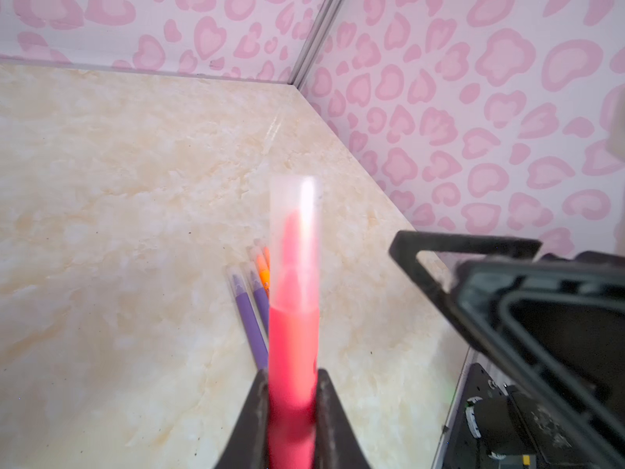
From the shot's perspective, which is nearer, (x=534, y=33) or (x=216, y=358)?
(x=216, y=358)

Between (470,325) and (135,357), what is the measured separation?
0.271 m

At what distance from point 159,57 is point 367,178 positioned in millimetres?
502

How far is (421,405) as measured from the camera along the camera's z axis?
0.385 metres

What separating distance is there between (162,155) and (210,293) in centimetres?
21.0

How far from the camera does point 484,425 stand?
0.387 metres

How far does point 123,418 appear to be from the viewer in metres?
0.207

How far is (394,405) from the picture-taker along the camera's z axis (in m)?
0.360

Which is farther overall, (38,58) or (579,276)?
(38,58)

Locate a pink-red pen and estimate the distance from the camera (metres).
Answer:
(294, 345), 0.073 metres

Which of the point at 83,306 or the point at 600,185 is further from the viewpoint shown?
the point at 600,185

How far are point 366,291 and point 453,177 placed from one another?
0.365 meters

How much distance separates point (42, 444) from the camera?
0.176 metres

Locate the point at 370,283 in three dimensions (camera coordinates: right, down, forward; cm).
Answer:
(9.8, 8.0, 46.5)

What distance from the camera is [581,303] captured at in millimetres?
86

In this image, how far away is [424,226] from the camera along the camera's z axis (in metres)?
0.702

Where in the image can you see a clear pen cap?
(294,228)

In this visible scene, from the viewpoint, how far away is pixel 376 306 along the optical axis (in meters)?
0.442

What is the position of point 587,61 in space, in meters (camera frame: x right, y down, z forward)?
(0.446, -0.265, 0.471)
